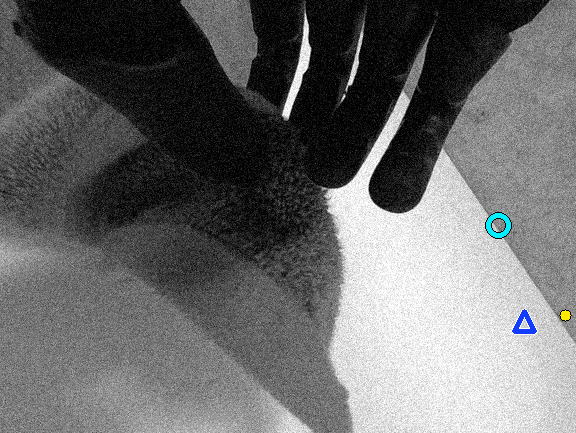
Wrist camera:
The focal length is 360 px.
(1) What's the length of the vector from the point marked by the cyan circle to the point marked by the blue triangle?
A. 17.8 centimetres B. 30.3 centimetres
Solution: A
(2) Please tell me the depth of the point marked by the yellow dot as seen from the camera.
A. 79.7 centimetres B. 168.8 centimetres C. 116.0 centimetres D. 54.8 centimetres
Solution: D
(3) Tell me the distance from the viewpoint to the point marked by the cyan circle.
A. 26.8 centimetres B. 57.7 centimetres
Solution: B
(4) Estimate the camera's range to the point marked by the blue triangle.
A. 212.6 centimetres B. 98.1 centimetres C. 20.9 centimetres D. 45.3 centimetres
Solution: D
